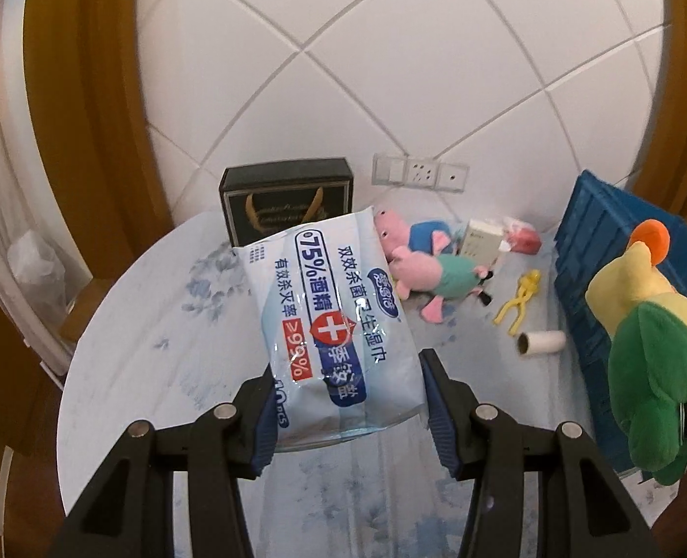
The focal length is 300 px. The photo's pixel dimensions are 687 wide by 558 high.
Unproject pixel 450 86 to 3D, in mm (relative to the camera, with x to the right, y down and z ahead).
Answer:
(246, -451, 570)

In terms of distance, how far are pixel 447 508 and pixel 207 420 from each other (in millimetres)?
411

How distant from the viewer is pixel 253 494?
32.7 cm

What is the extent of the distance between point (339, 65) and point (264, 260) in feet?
2.123

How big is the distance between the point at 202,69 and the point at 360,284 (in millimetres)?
772

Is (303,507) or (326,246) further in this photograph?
(303,507)

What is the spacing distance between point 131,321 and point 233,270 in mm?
264

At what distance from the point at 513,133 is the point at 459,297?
459 millimetres

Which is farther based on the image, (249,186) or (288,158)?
(288,158)

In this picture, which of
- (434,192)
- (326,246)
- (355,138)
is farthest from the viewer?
(434,192)

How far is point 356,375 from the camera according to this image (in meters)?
0.097

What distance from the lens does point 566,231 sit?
1.754ft

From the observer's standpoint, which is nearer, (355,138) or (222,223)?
(355,138)

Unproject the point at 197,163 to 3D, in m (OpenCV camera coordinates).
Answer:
(-0.418, -0.327, 0.740)

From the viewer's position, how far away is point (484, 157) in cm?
68.2

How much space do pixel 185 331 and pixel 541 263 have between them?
2.875 ft

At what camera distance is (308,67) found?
0.568 metres

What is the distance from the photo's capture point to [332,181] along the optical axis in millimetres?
597

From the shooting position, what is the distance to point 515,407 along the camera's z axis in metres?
0.420

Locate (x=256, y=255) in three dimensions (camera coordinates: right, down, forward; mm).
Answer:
(-38, -10, 128)

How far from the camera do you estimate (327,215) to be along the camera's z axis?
2.132ft

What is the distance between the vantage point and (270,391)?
9.1 centimetres

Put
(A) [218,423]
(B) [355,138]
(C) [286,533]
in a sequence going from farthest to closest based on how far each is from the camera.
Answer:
(B) [355,138] → (C) [286,533] → (A) [218,423]
